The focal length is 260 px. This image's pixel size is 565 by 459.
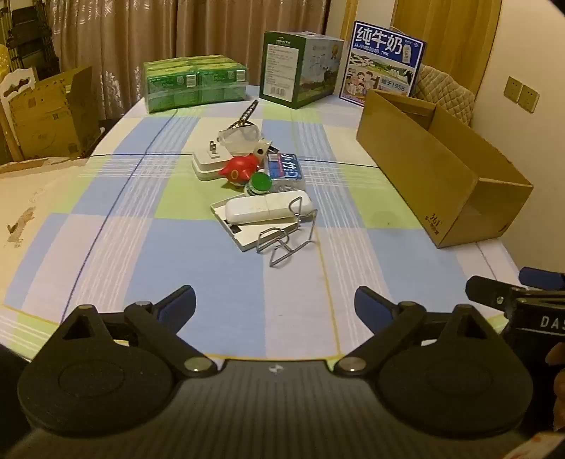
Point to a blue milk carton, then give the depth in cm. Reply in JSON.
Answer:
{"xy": [385, 64], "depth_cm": 63.3}

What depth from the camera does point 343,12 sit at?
0.97 meters

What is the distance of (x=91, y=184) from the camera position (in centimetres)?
36.6

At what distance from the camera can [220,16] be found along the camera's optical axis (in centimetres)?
116.8

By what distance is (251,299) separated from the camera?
265 mm

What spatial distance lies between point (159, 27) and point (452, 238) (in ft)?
5.74

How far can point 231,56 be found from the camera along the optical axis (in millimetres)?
1358

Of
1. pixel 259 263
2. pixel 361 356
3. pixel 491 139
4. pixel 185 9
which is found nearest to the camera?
pixel 361 356

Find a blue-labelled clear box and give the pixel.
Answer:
[286, 170]

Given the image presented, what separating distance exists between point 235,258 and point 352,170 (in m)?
0.30

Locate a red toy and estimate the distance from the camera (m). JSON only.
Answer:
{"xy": [242, 168], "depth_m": 0.369}

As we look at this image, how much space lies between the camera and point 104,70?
123.1 centimetres

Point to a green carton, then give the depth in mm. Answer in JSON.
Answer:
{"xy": [300, 67], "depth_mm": 575}

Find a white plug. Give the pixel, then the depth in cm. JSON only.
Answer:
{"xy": [212, 162], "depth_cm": 39.0}

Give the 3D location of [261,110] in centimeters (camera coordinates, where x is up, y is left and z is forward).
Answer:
(28.9, 3.6, 62.5)

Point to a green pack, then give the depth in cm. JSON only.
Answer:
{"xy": [194, 83], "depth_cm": 56.4}

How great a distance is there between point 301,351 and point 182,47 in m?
1.60

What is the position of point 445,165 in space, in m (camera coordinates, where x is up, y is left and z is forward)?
(0.084, -0.238, 0.310)

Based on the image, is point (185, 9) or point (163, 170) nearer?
point (163, 170)

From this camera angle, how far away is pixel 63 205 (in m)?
0.32

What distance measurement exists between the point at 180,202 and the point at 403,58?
0.72 m

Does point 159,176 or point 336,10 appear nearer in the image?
point 159,176

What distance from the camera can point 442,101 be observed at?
0.76 meters
